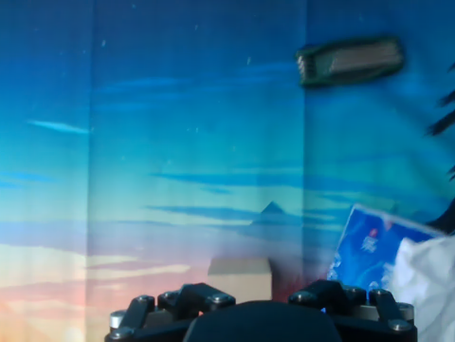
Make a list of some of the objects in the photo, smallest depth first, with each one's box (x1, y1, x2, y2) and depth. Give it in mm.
cardboard box: [208, 258, 272, 304], 384 mm
blue plastic packet: [327, 205, 445, 290], 411 mm
dark green case: [296, 37, 405, 87], 431 mm

